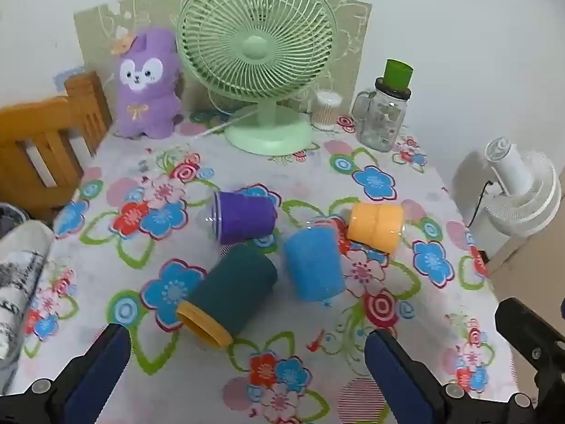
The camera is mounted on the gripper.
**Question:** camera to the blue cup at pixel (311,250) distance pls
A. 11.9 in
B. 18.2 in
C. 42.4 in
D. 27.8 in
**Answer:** A

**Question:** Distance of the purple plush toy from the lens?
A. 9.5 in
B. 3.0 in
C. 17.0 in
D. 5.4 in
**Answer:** C

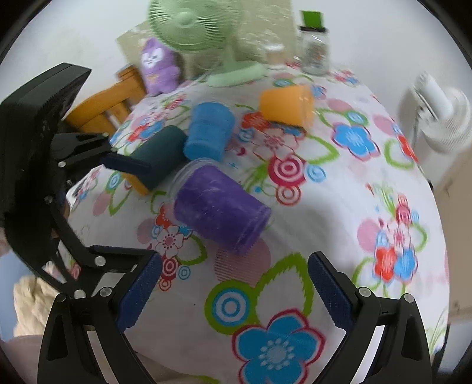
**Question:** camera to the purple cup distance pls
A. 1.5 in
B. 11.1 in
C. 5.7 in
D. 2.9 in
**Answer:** C

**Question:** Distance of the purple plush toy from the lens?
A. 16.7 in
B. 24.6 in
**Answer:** A

